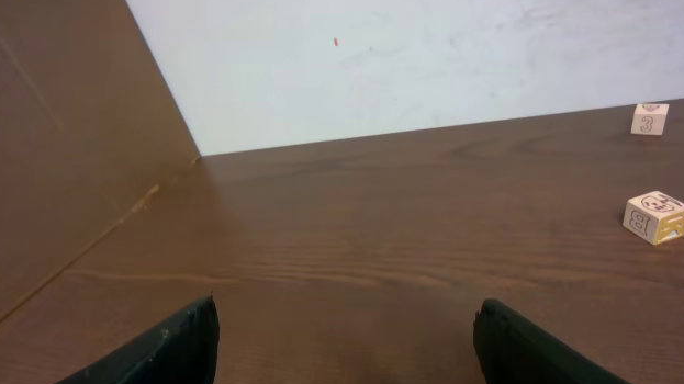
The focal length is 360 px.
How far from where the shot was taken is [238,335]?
32.0 cm

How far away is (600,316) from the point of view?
0.821 feet

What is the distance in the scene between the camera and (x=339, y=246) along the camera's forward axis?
390mm

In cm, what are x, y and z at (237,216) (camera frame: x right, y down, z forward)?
(-14.6, 3.5, 50.3)

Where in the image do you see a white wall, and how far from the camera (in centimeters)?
(434, 48), 53.0 centimeters

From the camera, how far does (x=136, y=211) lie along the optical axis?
1.983ft

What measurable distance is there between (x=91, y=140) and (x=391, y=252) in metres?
0.49

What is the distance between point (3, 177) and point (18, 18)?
208 mm

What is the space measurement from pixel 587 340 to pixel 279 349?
0.752 ft

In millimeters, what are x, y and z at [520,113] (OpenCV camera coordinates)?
(279, -123, 549)

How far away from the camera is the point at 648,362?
0.715 ft

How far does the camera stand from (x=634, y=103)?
502 mm

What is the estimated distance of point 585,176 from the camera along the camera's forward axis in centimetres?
38.9

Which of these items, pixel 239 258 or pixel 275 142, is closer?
pixel 239 258

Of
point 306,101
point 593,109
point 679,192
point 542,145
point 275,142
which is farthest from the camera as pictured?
point 275,142

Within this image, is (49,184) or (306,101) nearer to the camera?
(49,184)

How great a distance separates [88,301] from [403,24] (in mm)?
550

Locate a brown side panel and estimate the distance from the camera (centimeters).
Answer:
(59, 158), 50.2 centimeters

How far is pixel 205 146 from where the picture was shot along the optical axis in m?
0.74
